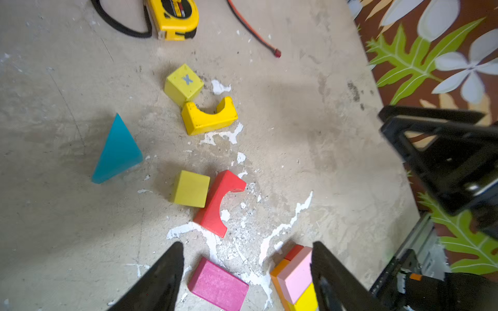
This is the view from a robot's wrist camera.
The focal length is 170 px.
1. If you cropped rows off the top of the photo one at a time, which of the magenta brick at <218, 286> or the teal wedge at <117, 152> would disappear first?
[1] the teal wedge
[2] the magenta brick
[1] the teal wedge
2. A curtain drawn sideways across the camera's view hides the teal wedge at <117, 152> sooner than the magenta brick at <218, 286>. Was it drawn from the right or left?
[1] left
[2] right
[1] left
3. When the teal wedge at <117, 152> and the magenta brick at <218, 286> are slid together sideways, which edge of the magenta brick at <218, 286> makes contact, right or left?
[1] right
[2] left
[2] left
